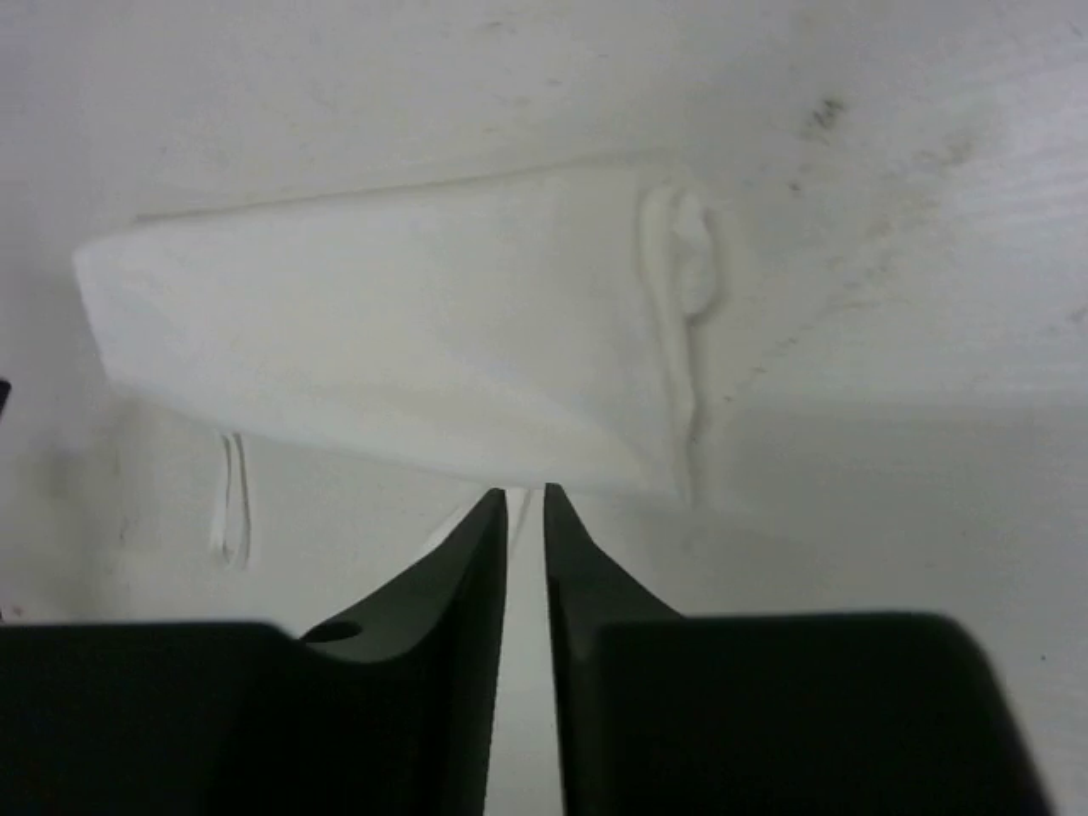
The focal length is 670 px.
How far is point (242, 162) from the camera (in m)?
0.311
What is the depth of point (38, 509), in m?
0.521
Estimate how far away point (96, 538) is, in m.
0.463
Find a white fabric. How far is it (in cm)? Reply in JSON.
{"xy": [478, 330], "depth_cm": 24.3}
